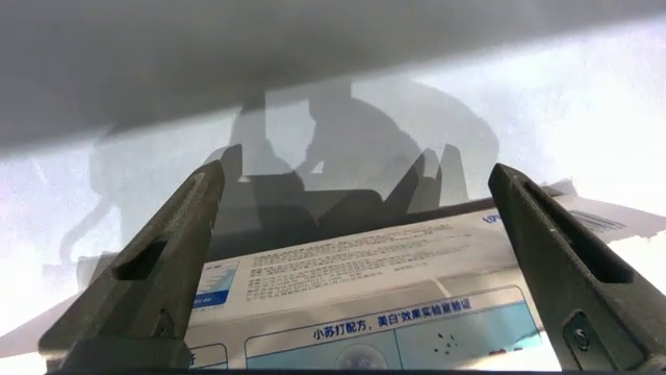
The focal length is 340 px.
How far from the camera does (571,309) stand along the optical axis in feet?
0.270

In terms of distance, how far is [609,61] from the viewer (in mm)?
164

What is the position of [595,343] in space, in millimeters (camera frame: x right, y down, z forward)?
(58, 33, 74)

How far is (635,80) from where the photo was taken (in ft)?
0.542

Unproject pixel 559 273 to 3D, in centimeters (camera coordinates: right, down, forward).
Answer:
(5.9, 2.0, 8.6)

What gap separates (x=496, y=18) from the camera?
159 mm

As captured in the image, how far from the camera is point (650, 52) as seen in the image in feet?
0.526

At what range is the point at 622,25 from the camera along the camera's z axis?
0.159 meters

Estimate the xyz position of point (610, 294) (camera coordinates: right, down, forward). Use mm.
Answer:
(59, 21, 71)

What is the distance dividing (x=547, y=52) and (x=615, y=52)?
0.107 feet

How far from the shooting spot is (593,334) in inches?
2.92

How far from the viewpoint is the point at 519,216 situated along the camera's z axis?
10.4 centimetres

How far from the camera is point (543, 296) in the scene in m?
0.092
